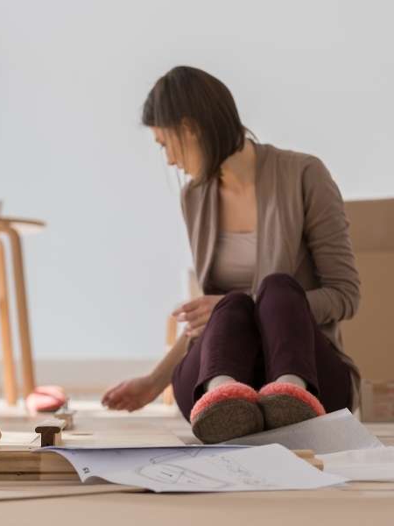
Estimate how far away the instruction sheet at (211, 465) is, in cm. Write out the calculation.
Endpoints: (80, 480), (338, 477)
True size ~ 26.9 cm
Size in pixels = sqrt((338 - 80)**2 + (480 - 477)**2) = 258 px
Focal length ~ 1850 px
Distance from the camera = focal length * true size / size in pixels = 1850 * 26.9 / 258 = 192.9 cm
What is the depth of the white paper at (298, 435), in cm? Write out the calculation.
Endpoints: (226, 443), (364, 425)
True size ~ 17.4 cm
Size in pixels = sqrt((364 - 226)**2 + (443 - 425)**2) = 139 px
Distance from the camera = focal length * true size / size in pixels = 1850 * 17.4 / 139 = 231.6 cm
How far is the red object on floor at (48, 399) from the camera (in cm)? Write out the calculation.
Endpoints: (25, 399), (67, 399)
True size ~ 9.0 cm
Size in pixels = 67 - 25 = 42 px
Distance from the camera = focal length * true size / size in pixels = 1850 * 9.0 / 42 = 396.4 cm
